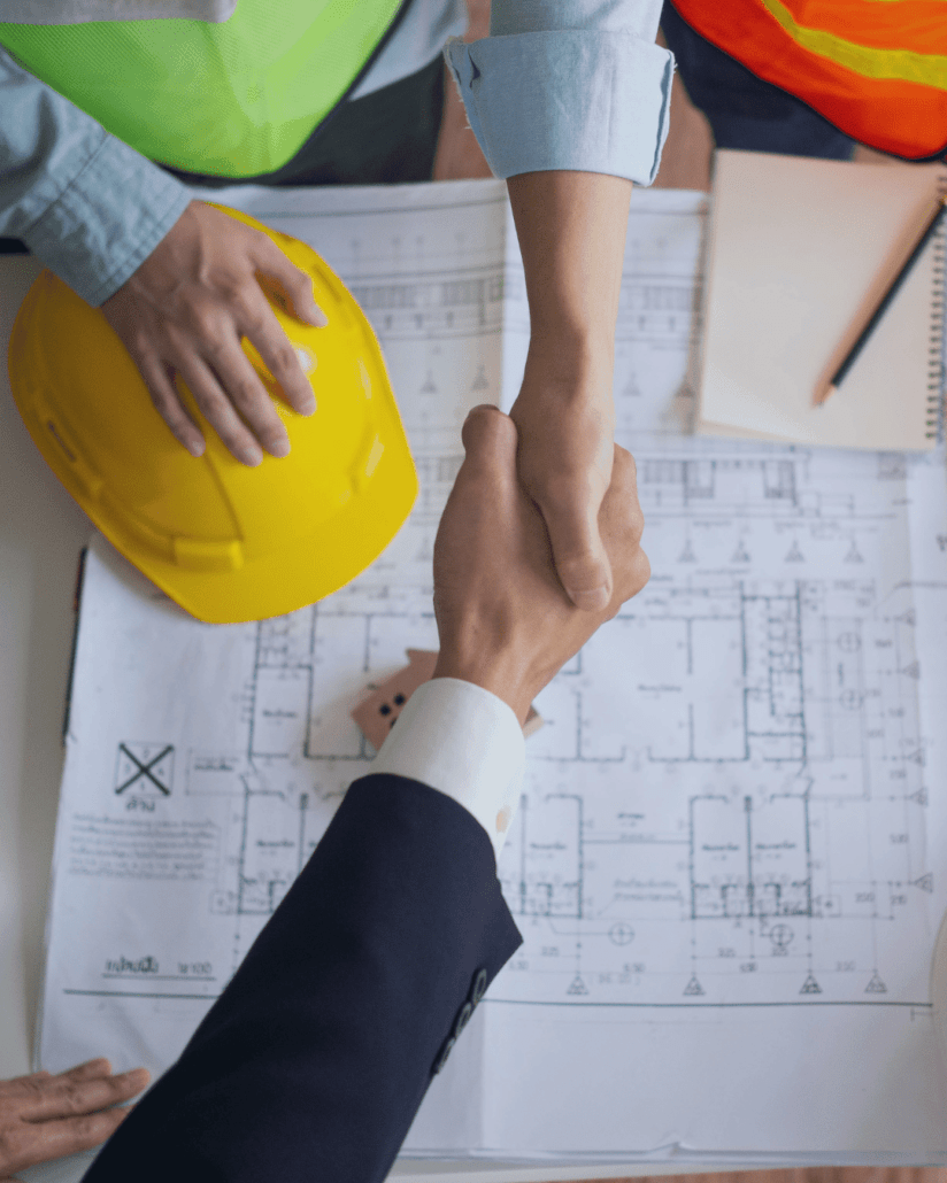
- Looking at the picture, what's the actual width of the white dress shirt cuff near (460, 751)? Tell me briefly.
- Probably around 8.1 centimeters.
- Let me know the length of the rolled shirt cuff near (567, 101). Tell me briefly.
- I'd say 12.9 centimeters.
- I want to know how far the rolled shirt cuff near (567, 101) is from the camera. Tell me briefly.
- It's 63.1 centimeters away.
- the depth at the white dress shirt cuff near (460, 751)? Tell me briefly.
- The white dress shirt cuff near (460, 751) sits about 54.0 centimeters away.
